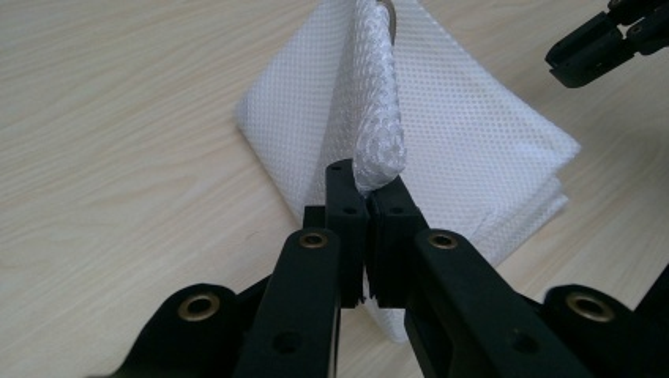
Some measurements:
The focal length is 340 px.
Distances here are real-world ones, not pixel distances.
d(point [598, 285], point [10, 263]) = 36 centimetres
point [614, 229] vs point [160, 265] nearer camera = point [160, 265]
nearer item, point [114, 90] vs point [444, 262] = point [444, 262]
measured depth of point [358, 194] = 9 centimetres
